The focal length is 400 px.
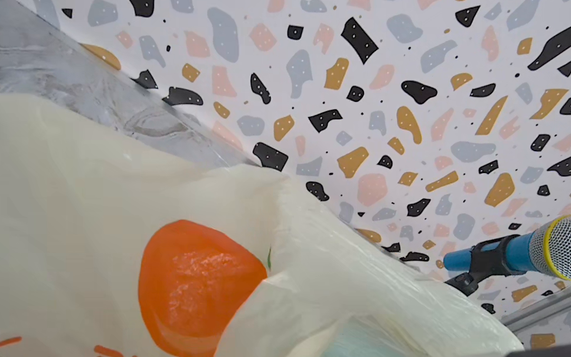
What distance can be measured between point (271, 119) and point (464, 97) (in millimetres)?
264

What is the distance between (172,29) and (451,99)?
1.227 ft

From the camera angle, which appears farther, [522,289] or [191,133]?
[522,289]

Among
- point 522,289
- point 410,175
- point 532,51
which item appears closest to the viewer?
point 532,51

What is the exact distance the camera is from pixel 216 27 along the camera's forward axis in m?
0.520

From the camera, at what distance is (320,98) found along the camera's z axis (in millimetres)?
577

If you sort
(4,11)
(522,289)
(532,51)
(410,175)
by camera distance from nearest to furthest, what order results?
(4,11) → (532,51) → (410,175) → (522,289)

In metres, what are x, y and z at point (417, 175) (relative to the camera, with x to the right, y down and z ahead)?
(0.208, 0.002, 0.653)

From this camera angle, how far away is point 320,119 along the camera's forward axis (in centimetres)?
59.5

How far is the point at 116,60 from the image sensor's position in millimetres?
537

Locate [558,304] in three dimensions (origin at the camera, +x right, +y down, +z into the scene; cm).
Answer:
(56.1, 24.5, 80.8)

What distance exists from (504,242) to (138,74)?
1.562ft

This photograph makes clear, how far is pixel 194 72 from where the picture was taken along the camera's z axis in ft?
1.806

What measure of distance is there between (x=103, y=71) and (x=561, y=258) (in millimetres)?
510

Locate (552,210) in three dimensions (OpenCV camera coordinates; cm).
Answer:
(45.0, 5.6, 69.4)

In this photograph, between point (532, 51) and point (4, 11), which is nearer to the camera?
point (4, 11)

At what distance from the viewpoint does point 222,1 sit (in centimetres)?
50.5

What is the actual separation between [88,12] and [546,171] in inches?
26.68

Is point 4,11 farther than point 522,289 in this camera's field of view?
No

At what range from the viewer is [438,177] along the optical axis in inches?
25.81

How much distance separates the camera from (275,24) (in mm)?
521

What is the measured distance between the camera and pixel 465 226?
71.4cm

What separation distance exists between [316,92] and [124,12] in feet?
0.831
